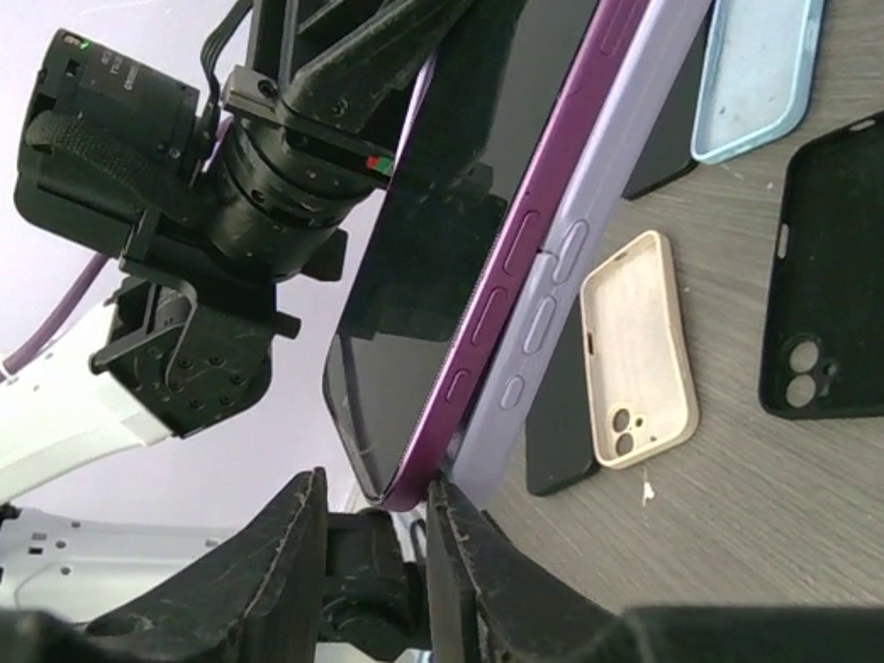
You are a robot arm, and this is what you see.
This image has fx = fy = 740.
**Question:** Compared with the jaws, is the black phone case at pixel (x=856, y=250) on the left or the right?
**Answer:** right

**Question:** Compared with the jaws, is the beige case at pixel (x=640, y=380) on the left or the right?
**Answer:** right

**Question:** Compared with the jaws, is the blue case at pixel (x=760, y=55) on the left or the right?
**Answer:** right

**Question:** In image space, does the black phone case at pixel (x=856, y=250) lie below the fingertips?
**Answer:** no

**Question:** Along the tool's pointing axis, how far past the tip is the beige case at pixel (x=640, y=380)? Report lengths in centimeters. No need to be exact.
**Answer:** 23 centimeters

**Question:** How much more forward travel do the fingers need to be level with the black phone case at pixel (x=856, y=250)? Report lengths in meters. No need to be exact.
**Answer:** 0.20 meters

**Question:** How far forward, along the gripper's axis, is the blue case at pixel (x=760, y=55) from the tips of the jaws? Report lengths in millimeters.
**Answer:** 363 millimeters

